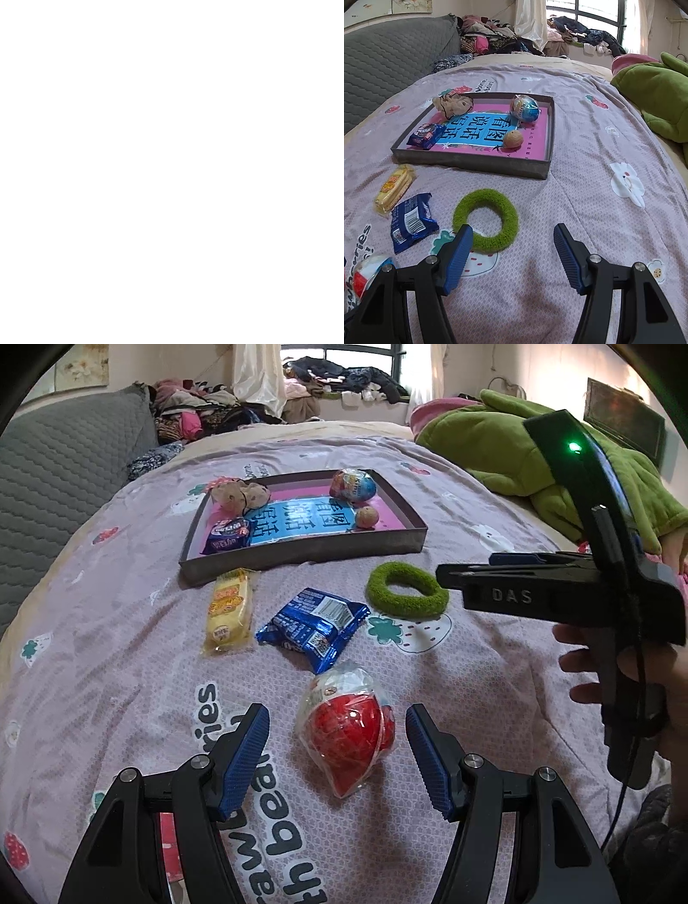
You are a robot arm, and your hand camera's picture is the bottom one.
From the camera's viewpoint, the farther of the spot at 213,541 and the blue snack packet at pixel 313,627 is the spot at 213,541.
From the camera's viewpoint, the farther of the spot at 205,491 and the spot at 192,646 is the spot at 205,491.
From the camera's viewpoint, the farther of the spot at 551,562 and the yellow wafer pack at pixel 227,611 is the yellow wafer pack at pixel 227,611.
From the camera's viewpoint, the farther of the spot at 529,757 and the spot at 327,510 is the spot at 327,510.
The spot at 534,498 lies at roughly 462 millimetres from the camera.
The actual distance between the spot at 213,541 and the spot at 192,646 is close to 142 millimetres.
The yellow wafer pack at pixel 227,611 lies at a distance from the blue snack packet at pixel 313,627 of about 80 millimetres.
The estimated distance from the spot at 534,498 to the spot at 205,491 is 771 millimetres.
